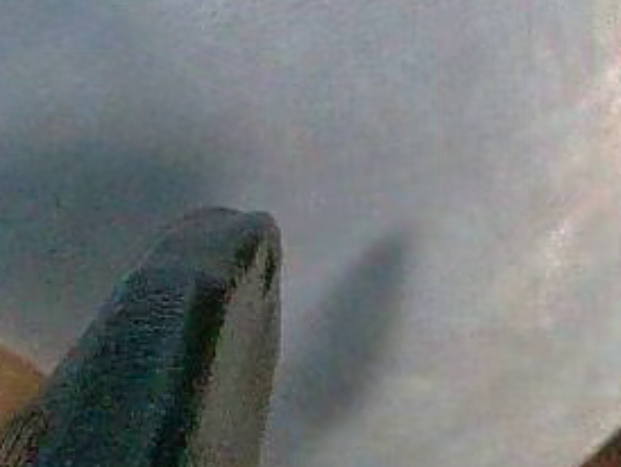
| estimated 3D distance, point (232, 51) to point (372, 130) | 4 centimeters. |
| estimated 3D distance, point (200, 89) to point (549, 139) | 9 centimeters. |
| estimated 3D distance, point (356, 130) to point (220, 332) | 11 centimeters. |
